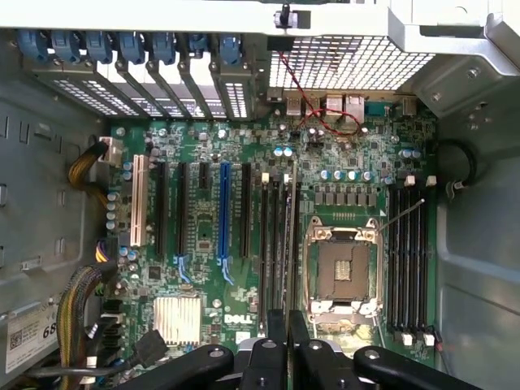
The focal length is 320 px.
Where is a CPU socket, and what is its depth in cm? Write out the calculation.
Pixel: (340, 272)
Edge pixels: (342, 227), (342, 320)
Size in the image = 320 - 227 = 93 px
Physical size ≈ 8.9 cm
Distance from the camera = focal length * physical size / size in the image = 320 * 8.9 / 93 = 30.6 cm
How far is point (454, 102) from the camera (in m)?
0.24
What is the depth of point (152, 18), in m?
0.17
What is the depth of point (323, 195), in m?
0.31
